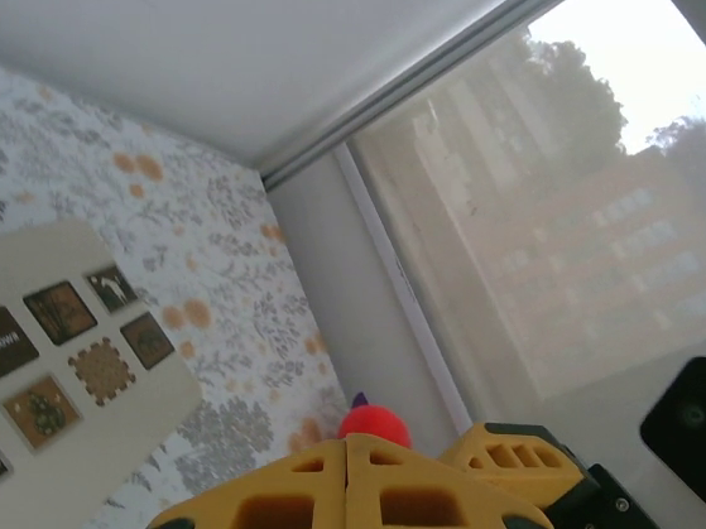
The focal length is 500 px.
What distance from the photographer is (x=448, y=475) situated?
7.4 centimetres

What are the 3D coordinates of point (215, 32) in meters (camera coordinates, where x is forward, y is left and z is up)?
(0.627, 0.174, 0.294)

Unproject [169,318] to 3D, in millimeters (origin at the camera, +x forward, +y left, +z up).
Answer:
(529, 198, -59)

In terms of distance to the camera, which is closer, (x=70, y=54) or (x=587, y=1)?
(x=70, y=54)

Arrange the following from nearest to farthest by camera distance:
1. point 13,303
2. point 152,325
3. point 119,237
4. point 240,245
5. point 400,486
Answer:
point 400,486
point 13,303
point 152,325
point 119,237
point 240,245

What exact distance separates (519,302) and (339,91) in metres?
0.456

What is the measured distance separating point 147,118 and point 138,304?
0.417 meters

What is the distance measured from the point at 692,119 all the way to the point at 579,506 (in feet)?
2.472

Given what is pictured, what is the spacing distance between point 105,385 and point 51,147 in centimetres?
30.4

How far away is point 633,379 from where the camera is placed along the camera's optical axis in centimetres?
73.7

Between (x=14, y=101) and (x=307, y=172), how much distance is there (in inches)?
20.94

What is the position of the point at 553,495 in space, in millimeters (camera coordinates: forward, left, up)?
(173, -70, -81)

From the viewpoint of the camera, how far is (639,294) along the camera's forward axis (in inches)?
29.36

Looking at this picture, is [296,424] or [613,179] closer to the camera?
[296,424]

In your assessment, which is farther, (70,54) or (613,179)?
(613,179)

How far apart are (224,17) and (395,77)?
316 mm

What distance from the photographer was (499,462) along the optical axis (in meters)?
0.168

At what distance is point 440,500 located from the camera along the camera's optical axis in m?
0.070

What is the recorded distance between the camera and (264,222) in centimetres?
81.4

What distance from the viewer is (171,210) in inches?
24.45

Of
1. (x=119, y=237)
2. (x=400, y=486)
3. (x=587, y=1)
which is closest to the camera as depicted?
(x=400, y=486)

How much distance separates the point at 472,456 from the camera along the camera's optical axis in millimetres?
159

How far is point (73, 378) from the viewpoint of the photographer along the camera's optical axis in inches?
12.30
